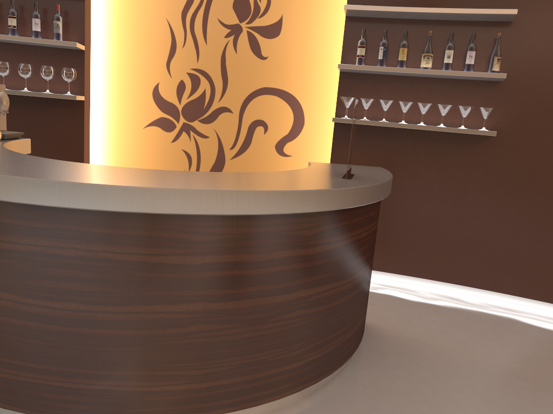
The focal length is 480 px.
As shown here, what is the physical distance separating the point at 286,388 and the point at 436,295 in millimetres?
2233

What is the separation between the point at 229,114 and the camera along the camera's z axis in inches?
194

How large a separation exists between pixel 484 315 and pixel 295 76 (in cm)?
281

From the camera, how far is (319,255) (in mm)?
2228

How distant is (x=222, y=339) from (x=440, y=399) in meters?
1.28

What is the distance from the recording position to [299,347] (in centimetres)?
227

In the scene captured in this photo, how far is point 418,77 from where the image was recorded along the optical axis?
3.92 metres

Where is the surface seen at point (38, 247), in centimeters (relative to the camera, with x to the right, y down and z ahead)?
(-92, 16, 185)

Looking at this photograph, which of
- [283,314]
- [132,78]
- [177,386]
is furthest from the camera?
[132,78]

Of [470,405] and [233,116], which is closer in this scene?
[470,405]

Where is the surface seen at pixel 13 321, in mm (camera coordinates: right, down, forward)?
(-1059, 461, 1931)

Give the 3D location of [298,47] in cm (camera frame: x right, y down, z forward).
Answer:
(22, -159, 476)

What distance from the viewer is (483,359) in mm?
3011

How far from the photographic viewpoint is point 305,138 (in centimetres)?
493

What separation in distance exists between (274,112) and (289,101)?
19cm

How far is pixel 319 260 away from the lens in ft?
7.33

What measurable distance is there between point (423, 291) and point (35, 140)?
143 inches

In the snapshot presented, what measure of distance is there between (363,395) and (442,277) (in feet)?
6.31

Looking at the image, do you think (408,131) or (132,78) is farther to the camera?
(132,78)

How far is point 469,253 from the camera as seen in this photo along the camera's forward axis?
4016 mm

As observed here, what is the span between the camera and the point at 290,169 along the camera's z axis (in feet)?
16.4

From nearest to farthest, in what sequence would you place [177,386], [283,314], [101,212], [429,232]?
[101,212]
[177,386]
[283,314]
[429,232]

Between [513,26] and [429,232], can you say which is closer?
[513,26]
